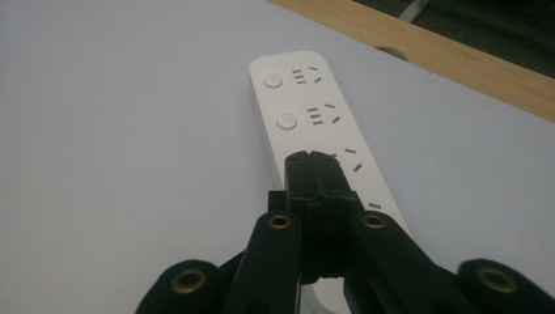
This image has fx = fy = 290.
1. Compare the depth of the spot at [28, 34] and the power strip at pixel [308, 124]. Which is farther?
spot at [28, 34]
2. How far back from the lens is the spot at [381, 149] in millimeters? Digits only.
238
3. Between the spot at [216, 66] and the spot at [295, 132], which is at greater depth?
spot at [216, 66]
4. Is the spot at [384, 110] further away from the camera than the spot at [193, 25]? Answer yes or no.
no
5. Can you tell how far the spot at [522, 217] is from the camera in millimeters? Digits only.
214
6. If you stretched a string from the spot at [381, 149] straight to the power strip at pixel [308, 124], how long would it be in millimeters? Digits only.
73
